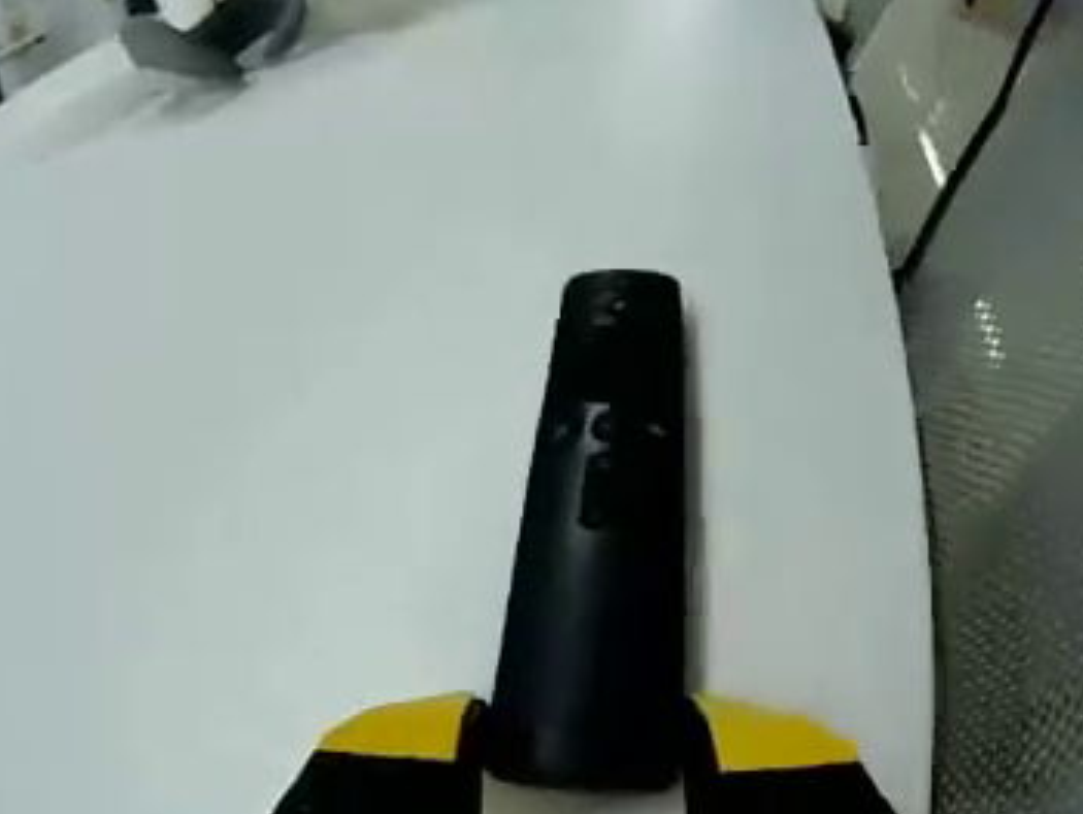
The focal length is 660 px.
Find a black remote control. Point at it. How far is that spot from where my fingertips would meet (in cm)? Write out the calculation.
Where the fingertips would meet: at (581, 621), depth ≈ 12.4 cm
Black remote control: at (583, 713), depth ≈ 10.3 cm
Forward = object depth - fingertip depth = 10.3 - 12.4 = -2.1 cm
Right of the fingertips ≈ 0.1 cm
Down from the fingertips ≈ 0.9 cm
Total distance = √(forward² + right² + down²) = √((-2.1)² + 0.1² + 0.9²) = 2.3 cm
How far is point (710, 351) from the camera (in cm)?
20.1
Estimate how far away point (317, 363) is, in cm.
20.0
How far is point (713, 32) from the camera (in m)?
0.462
